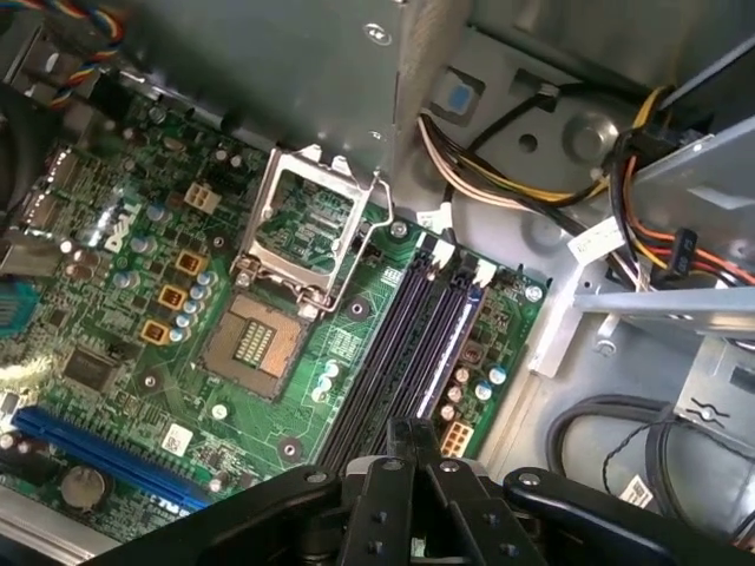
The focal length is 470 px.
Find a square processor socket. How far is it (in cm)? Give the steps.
Position in the image: (255, 344)
Edge pixels: (217, 327), (291, 363)
Size in the image = √((291 − 217)² + (363 − 327)²) = 82 px
Real size ≈ 3.9 cm
Depth = focal length × real size / size in the image = 470 × 3.9 / 82 = 22.4 cm
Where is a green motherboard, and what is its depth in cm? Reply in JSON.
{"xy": [201, 376], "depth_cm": 22.4}
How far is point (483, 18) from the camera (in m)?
0.231
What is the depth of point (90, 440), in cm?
21.8
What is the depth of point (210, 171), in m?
0.225
